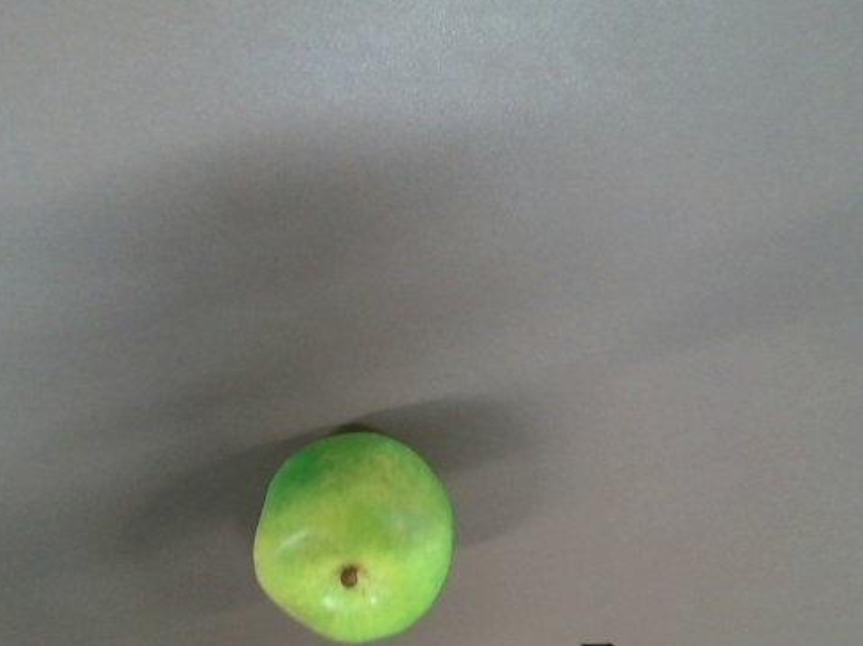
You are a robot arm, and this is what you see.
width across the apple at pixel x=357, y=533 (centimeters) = 8
